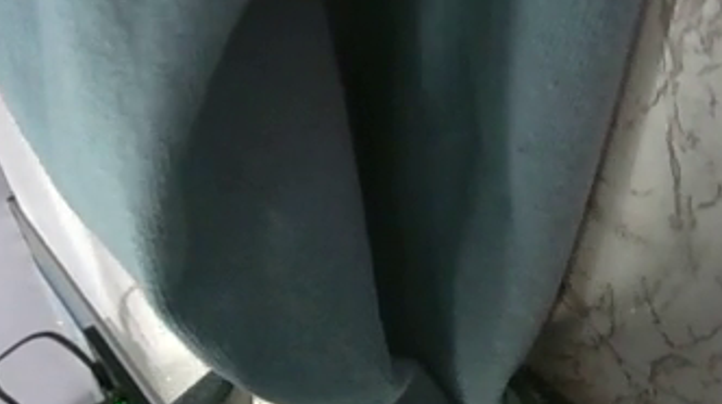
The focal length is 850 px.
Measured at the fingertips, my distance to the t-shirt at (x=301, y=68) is 6.4 cm.
